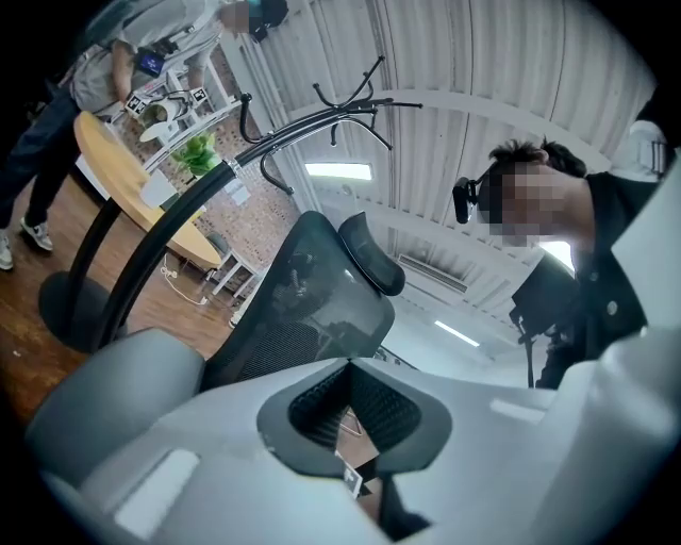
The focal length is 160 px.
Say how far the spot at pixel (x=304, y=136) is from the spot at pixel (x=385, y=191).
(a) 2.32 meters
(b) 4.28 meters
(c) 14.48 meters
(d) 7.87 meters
a

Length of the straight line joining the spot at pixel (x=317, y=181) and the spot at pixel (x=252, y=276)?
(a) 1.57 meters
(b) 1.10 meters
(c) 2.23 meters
c

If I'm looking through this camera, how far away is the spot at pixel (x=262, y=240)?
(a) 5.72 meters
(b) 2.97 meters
b

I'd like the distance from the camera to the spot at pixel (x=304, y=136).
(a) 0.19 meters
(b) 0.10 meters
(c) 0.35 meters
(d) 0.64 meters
c

